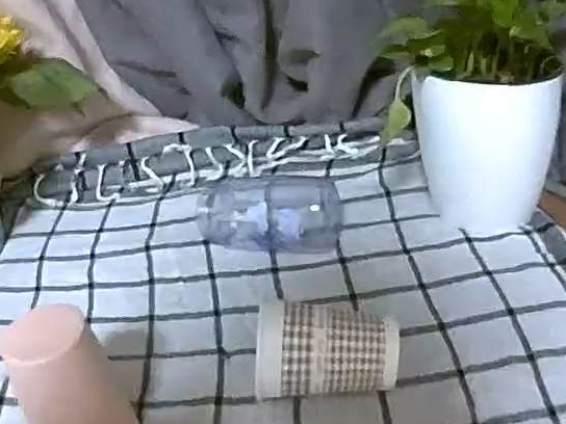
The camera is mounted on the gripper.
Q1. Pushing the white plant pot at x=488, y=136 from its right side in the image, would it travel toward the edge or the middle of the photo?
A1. The middle.

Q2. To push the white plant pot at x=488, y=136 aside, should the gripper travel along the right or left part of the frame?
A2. Right.

